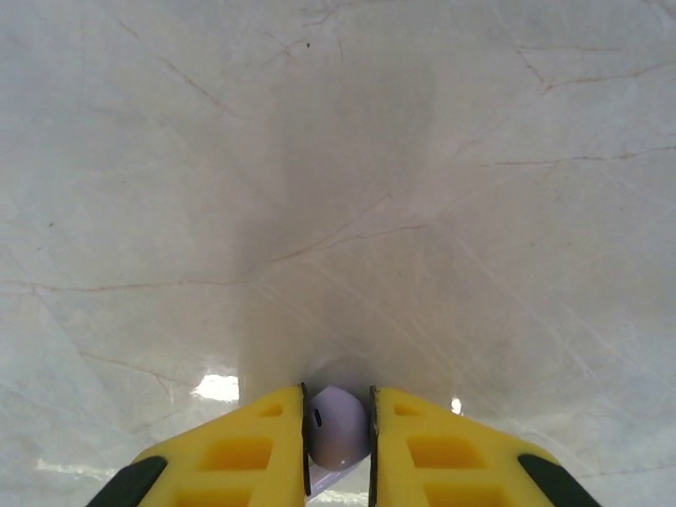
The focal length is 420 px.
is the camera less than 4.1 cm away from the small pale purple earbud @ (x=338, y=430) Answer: no
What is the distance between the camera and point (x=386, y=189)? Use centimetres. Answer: Around 7.9 cm.
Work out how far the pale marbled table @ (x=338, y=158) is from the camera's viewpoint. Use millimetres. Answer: The camera is 78 mm from the pale marbled table @ (x=338, y=158).
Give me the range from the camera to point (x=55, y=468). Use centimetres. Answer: That's 10.3 cm.
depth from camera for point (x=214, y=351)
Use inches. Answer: Maybe 3.6 in.
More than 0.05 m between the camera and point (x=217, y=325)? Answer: yes
